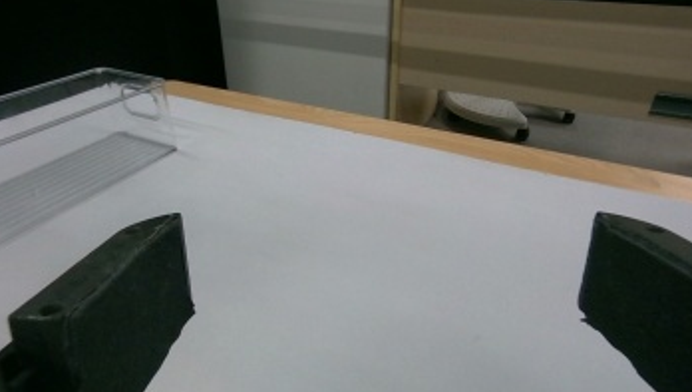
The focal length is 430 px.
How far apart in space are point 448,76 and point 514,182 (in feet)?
3.853

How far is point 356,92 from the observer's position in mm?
1625

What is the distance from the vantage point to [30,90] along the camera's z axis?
1.305 ft

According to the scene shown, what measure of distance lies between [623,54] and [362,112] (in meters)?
0.847

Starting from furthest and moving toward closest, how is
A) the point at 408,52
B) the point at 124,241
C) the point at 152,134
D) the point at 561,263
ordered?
1. the point at 408,52
2. the point at 152,134
3. the point at 561,263
4. the point at 124,241

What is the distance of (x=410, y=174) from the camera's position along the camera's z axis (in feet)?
1.342

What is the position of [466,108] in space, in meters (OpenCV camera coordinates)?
(0.553, -0.401, 1.986)

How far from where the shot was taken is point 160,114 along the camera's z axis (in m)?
0.428

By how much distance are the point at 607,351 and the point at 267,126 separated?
39.7 centimetres

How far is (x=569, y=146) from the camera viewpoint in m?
1.859

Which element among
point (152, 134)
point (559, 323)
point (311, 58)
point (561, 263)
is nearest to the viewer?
point (559, 323)

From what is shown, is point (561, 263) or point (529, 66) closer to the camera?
point (561, 263)

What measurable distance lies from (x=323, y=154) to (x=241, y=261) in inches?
6.76

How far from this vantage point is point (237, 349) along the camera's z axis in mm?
243

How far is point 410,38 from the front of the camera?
147.5cm

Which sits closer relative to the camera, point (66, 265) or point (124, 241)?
point (124, 241)

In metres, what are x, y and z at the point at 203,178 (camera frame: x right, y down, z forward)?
(-0.134, -0.017, 0.407)

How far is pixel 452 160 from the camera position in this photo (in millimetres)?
434

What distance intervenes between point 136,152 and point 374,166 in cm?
23.8

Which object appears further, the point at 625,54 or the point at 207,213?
the point at 625,54

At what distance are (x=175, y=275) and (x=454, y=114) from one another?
2.158 meters

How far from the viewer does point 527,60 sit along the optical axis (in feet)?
4.405

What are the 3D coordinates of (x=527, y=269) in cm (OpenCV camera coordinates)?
(12.6, 5.1, 29.7)
